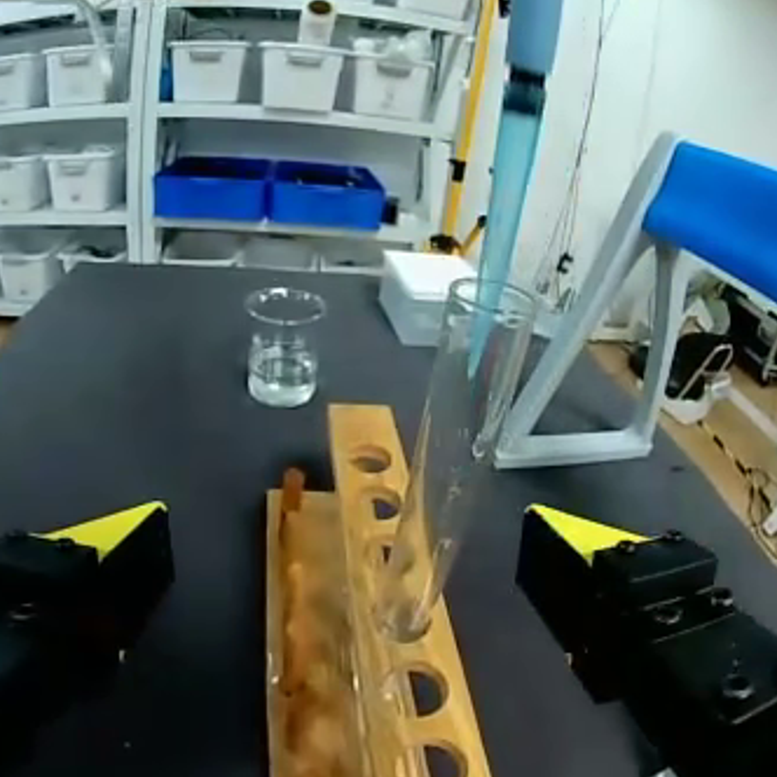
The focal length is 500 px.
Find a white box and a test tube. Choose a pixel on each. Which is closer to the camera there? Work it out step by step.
White box: pixel (300, 73), depth ~ 147.8 cm
Test tube: pixel (415, 553), depth ~ 13.2 cm
Depths: 13.2 < 147.8
Closer: test tube
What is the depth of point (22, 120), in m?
1.451
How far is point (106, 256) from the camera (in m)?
1.870
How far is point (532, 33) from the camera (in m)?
0.077
